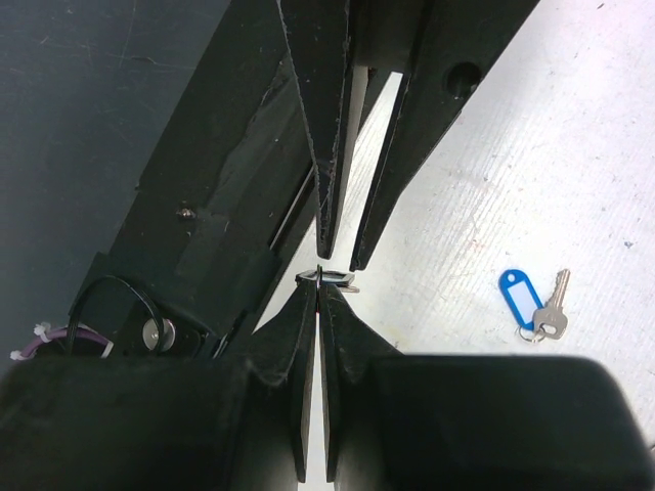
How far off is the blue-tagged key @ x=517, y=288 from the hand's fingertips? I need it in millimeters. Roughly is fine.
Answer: 216 mm
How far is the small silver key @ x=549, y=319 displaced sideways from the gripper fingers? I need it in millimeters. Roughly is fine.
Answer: 171 mm to the right
